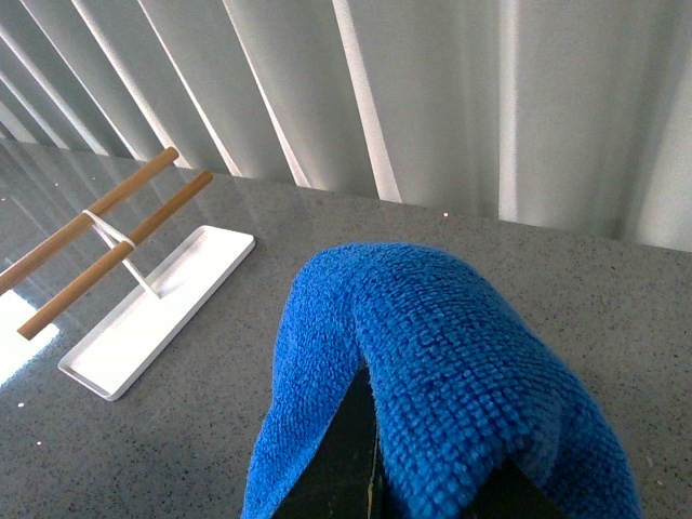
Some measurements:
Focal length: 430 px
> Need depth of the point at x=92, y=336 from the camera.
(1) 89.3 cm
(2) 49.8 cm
(2) 49.8 cm
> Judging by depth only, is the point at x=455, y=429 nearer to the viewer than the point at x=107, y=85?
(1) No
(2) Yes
(2) Yes
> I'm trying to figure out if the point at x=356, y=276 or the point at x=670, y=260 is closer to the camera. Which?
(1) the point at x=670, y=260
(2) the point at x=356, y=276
(2) the point at x=356, y=276
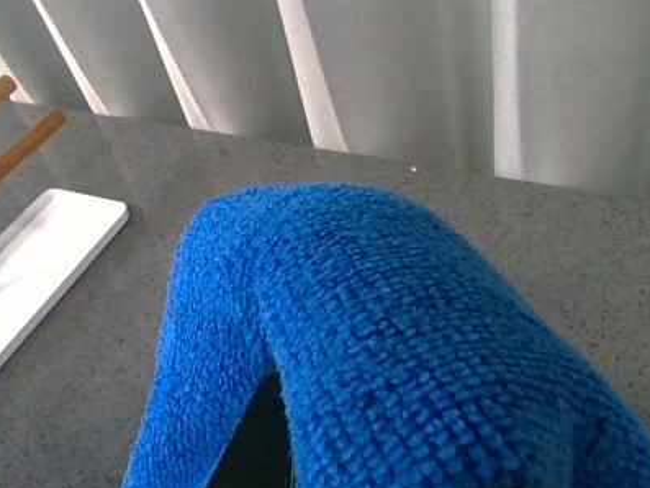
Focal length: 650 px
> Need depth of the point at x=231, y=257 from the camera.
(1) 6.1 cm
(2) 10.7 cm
(2) 10.7 cm
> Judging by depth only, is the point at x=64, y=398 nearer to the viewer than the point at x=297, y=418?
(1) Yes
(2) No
(2) No
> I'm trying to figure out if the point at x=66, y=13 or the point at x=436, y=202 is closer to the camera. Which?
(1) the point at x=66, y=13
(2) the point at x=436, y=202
(2) the point at x=436, y=202
